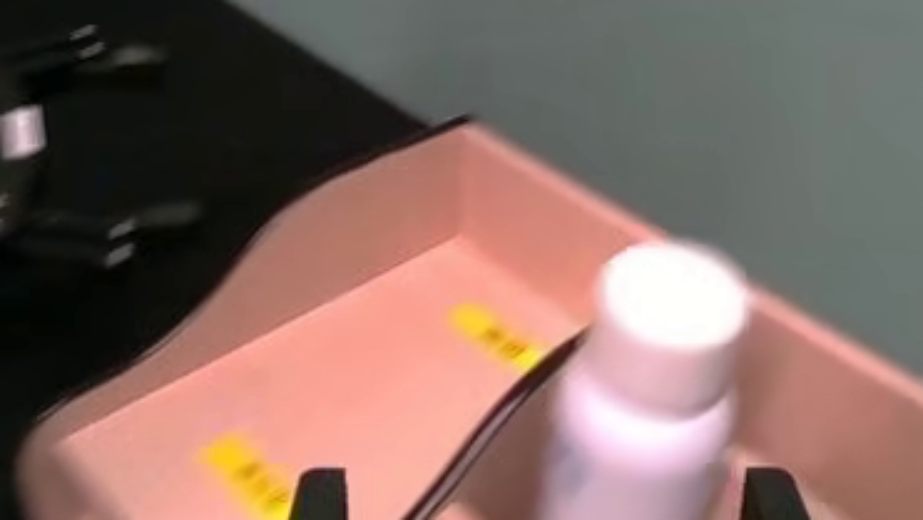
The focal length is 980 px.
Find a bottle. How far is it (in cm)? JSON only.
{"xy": [645, 431], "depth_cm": 22.5}
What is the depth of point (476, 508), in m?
0.281
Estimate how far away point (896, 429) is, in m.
0.289
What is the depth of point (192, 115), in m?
0.640
